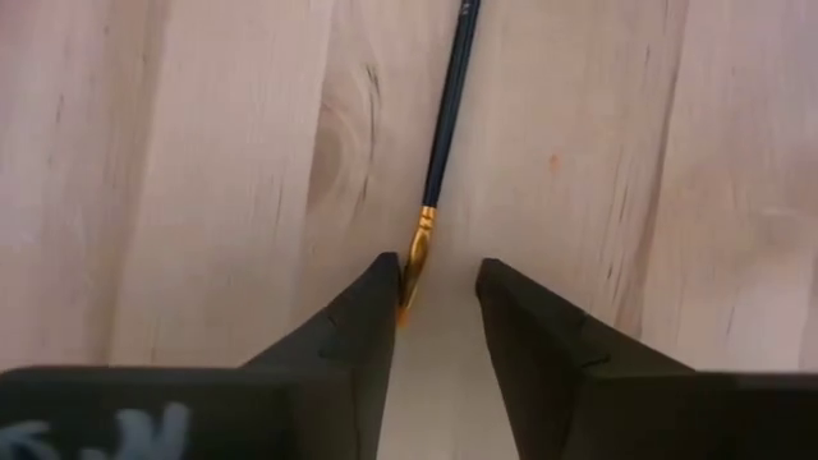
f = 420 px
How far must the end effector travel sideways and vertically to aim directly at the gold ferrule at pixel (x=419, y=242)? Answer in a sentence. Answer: Relative to where the gripper currently aims, the gold ferrule at pixel (x=419, y=242) lies 7mm left and 20mm up.
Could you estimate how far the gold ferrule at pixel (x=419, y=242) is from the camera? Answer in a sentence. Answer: Looking through the camera, the gold ferrule at pixel (x=419, y=242) is about 95mm away.
